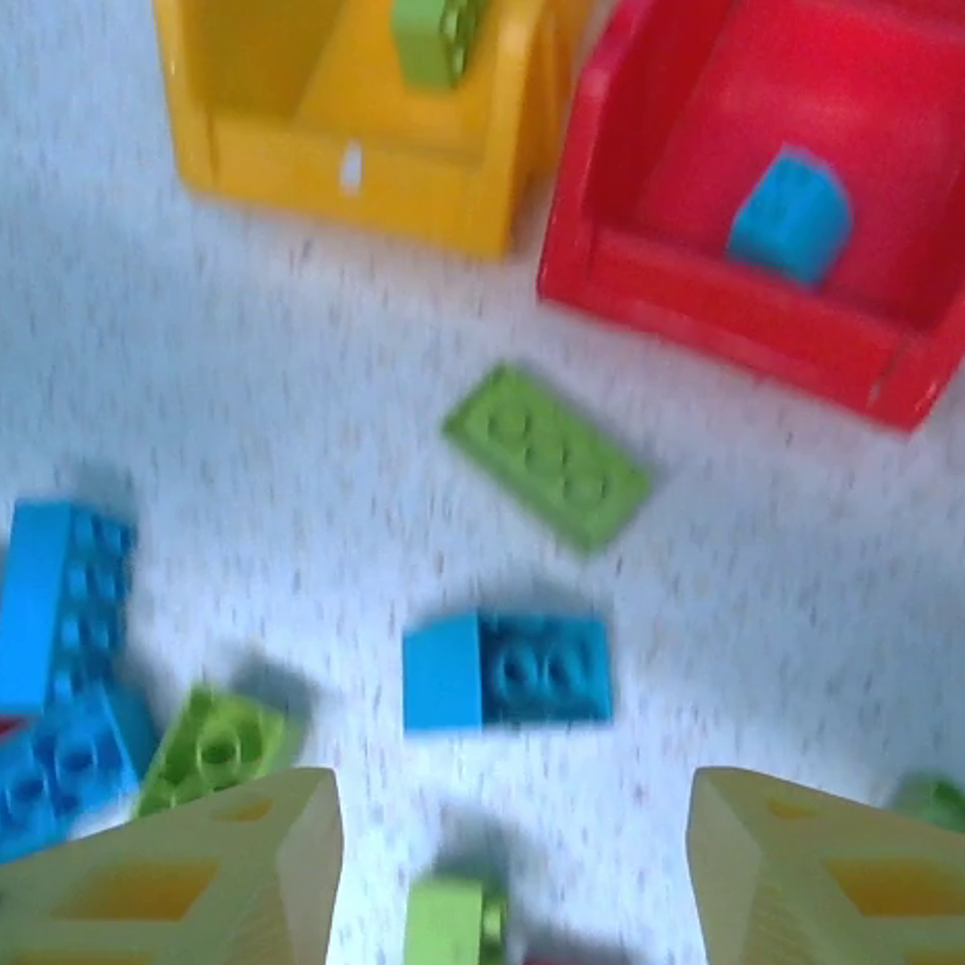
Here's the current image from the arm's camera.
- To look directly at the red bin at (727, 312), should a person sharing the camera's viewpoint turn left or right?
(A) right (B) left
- (A) right
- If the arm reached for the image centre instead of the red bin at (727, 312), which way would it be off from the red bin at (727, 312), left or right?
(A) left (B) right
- (A) left
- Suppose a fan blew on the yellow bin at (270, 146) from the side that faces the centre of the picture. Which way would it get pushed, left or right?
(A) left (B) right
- (A) left
